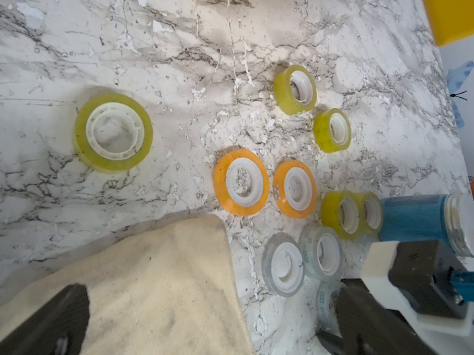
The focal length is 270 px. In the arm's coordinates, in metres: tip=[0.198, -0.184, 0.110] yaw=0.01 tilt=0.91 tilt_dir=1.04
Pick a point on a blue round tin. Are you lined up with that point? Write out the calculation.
Blue round tin: at (417, 213)
Where the gripper would land if it went straight down: (134, 269)
Offset right in the image ≈ 0.305 m
Offset up in the image ≈ 0.037 m
Image right, in the arm's axes = (cos(yaw), sin(yaw)) = (cos(0.01), sin(0.01)) = (1.000, 0.010)
Image up, in the arm's axes = (-sin(yaw), cos(yaw)) = (-0.010, 1.000)
Move = offset right × image right + offset up × image up = 0.305 × (1.000, 0.010) + 0.037 × (-0.010, 1.000) = (0.305, 0.040) m
Goal = tip + move = (0.198, -0.184) + (0.305, 0.040) = (0.503, -0.144) m
Distance to move = √(0.305² + 0.040²) = 0.308 m
Lined up (within 0.02 m)? 0.308 ≥ 0.02, so no
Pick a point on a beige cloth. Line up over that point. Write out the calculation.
Beige cloth: at (157, 296)
Where the gripper would land if it went straight down: (134, 269)
Offset right in the image ≈ 0.018 m
Offset up in the image ≈ -0.017 m
Image right, in the arm's axes = (cos(yaw), sin(yaw)) = (cos(0.01), sin(0.01)) = (1.000, 0.010)
Image up, in the arm's axes = (-sin(yaw), cos(yaw)) = (-0.010, 1.000)
Move = offset right × image right + offset up × image up = 0.018 × (1.000, 0.010) + (-0.017) × (-0.010, 1.000) = (0.018, -0.017) m
Goal = tip + move = (0.198, -0.184) + (0.018, -0.017) = (0.216, -0.201) m
Distance to move = √(0.018² + (-0.017)²) = 0.025 m
Lined up before the move (within 0.02 m)? 0.025 ≥ 0.02, so no
